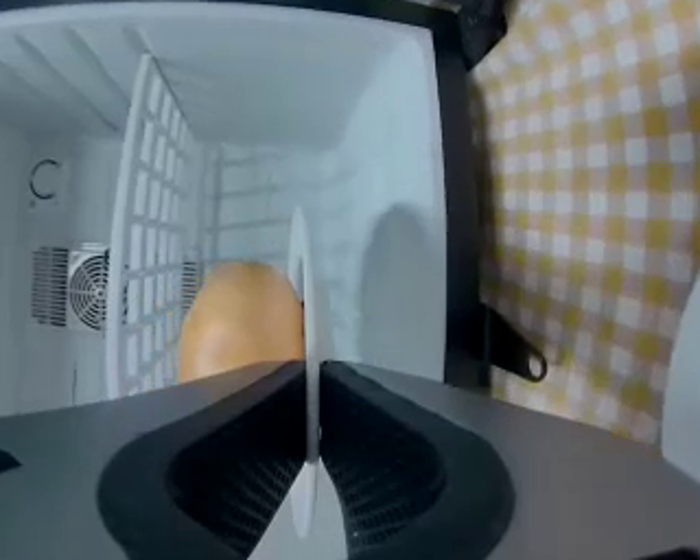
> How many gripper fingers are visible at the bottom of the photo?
Two
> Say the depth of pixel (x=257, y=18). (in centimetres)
The depth is 14.0 centimeters.
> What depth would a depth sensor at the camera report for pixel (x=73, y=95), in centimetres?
The depth is 18.9 centimeters.
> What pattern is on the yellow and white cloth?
A checked (gingham) pattern
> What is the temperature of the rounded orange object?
The photo does not show its temperature.
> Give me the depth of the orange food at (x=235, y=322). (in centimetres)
Maybe 12.9 centimeters.
